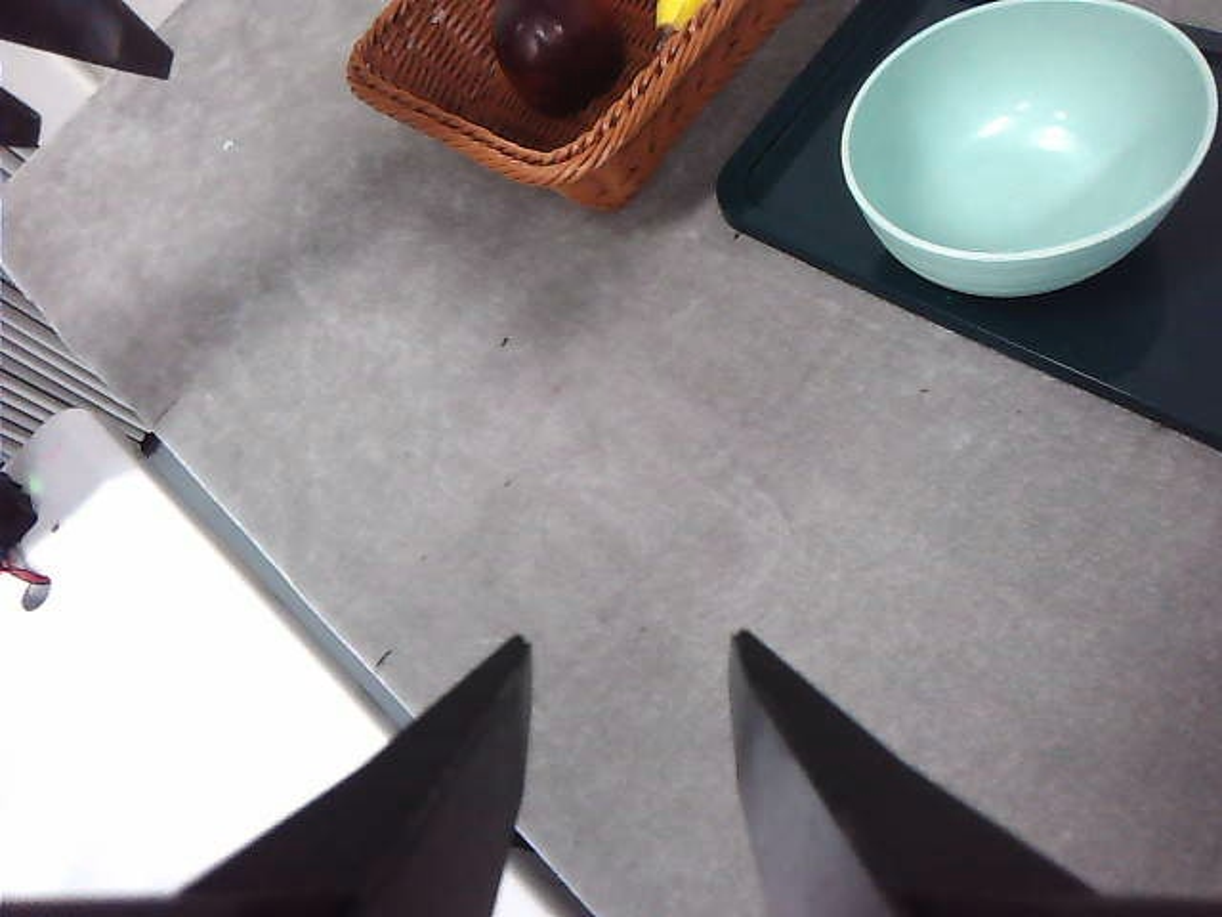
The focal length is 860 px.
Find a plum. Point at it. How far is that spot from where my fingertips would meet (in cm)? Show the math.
Where the fingertips would meet: at (633, 662), depth ≈ 12.3 cm
Plum: at (558, 46), depth ≈ 42.9 cm
Ahead = object depth − fingertip depth = 42.9 − 12.3 = 30.6 cm
Right of the fingertips ≈ -3.5 cm
Down from the fingertips ≈ -23.3 cm
Distance = √(ahead² + right² + down²) = √(30.6² + (-3.5)² + (-23.3)²) = 38.6 cm
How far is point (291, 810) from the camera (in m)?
0.355
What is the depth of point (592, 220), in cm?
43.3
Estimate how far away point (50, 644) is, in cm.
44.0
